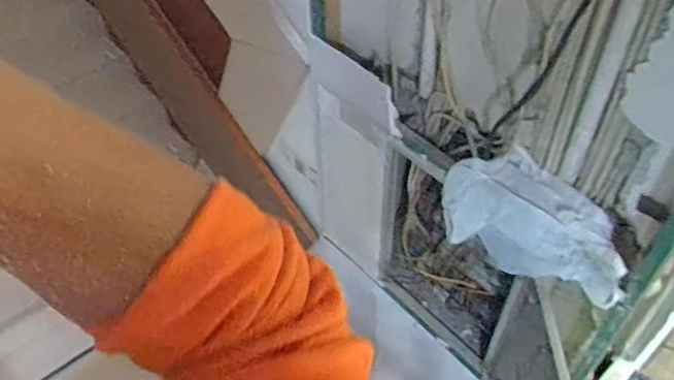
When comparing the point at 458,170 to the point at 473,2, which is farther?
the point at 458,170

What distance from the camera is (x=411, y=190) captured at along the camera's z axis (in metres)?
1.831

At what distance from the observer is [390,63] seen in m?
1.703

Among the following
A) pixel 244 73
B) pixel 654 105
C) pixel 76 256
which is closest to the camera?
pixel 76 256

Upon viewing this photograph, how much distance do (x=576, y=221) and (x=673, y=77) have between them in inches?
15.98

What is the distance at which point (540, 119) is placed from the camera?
1427 millimetres

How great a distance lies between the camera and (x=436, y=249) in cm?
190.0

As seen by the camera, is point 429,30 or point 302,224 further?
point 302,224

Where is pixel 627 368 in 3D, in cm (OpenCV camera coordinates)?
(95.1, 58.3, 194.6)

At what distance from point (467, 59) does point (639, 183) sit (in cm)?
50.6

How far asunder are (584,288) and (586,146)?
38.7cm

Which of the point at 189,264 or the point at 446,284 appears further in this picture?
the point at 446,284

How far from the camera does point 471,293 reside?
1984mm

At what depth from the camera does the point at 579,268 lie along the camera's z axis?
4.577ft

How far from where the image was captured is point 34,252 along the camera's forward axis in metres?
0.217

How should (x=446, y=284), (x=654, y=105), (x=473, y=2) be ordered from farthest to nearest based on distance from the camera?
(x=446, y=284) → (x=473, y=2) → (x=654, y=105)

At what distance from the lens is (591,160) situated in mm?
1403

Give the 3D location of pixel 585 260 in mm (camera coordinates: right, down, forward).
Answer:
(577, 164, 1375)

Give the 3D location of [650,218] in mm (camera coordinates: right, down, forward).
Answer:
(683, 62, 1292)

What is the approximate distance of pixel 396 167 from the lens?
73.18 inches

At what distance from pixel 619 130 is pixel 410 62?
597 mm

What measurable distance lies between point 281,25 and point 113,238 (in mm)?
1857

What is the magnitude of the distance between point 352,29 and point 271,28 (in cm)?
38.3
